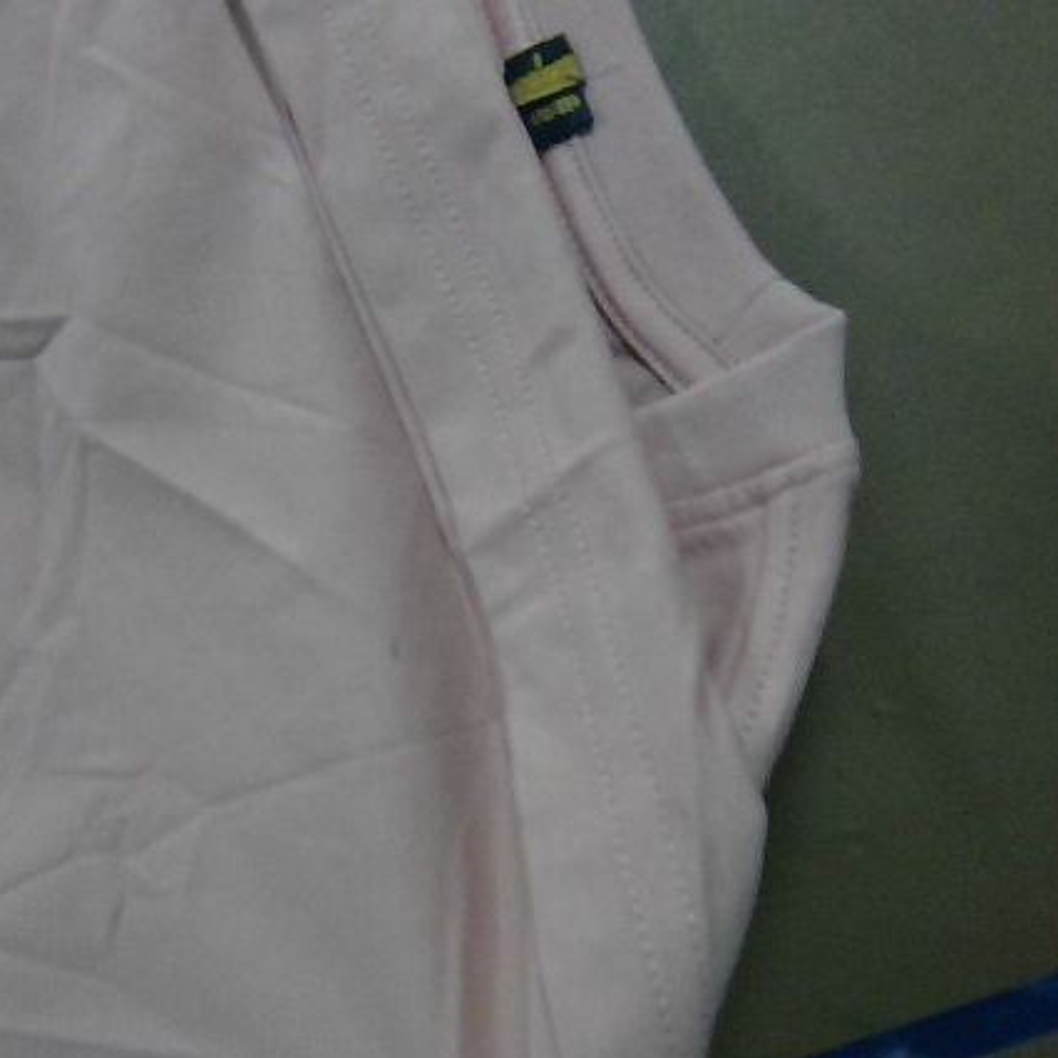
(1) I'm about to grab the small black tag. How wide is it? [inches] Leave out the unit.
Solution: 0.5
